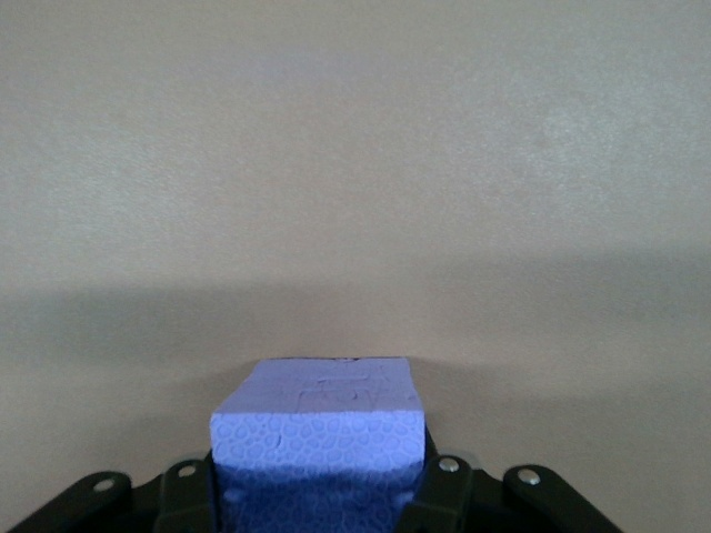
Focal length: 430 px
distance camera to the purple block located at (320, 428): 115 millimeters
viewer distance to the spot at pixel (558, 352): 169 millimeters
the purple block located at (320, 428) / the spot at pixel (676, 61) distance: 181 millimeters
the spot at pixel (421, 398) distance from viewpoint: 171 millimeters
